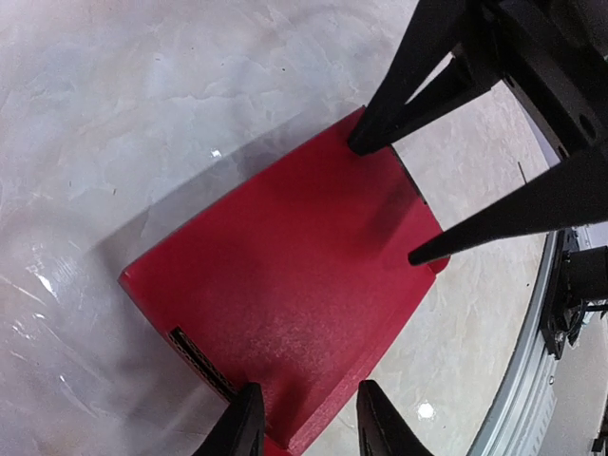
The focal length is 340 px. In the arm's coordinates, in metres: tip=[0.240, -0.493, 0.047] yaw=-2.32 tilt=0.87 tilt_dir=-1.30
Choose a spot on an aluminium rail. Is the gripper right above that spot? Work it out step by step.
Aluminium rail: at (533, 381)
Where the gripper would land: (290, 388)
Gap right in the picture ≈ 0.278 m
Gap up in the picture ≈ -0.061 m, after correcting for the viewing angle (in raw pixels, the point is above the landing spot)
Picture right, in the arm's axes = (cos(yaw), sin(yaw)) = (cos(-2.32), sin(-2.32)) = (-0.681, -0.732)
Picture up, in the arm's axes = (-sin(yaw), cos(yaw)) = (0.732, -0.681)
Move = gap right × picture right + gap up × picture up = 0.278 × (-0.681, -0.732) + (-0.061) × (0.732, -0.681) = (-0.234, -0.162) m
Goal = tip + move = (0.240, -0.493) + (-0.234, -0.162) = (0.006, -0.655) m
Length of the move = √((-0.234)² + (-0.162)²) = 0.285 m
Lined up (within 0.02 m)? 0.285 ≥ 0.02, so no
